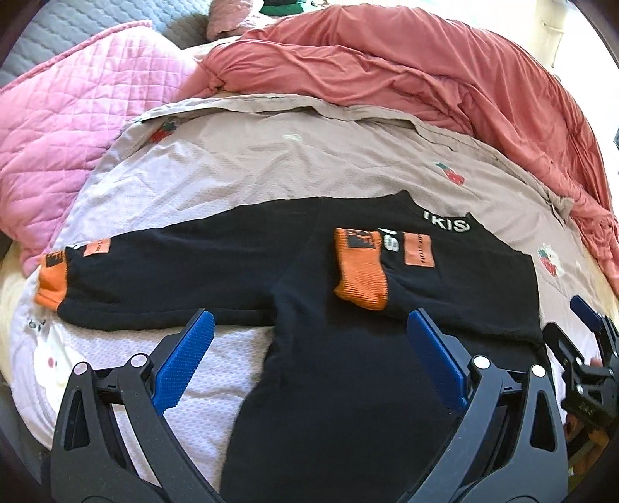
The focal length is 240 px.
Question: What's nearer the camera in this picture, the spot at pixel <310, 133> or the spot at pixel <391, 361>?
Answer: the spot at pixel <391, 361>

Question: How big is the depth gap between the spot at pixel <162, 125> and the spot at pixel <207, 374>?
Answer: about 19 centimetres

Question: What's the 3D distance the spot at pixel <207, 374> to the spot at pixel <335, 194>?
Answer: about 27 centimetres

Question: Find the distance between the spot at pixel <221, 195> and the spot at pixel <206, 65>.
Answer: about 52 centimetres

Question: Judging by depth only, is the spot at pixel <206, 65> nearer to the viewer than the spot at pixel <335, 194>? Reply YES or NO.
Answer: NO

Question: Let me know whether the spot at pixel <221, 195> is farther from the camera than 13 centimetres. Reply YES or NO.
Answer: YES

